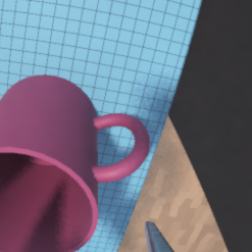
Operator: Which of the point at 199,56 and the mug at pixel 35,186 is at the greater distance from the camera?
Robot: the point at 199,56
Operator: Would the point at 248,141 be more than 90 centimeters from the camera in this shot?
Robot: no
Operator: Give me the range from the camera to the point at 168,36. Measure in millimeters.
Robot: 226 millimeters
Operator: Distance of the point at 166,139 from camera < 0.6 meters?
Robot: no
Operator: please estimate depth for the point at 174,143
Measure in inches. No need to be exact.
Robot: 51 inches
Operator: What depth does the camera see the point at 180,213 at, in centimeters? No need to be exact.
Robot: 151 centimeters
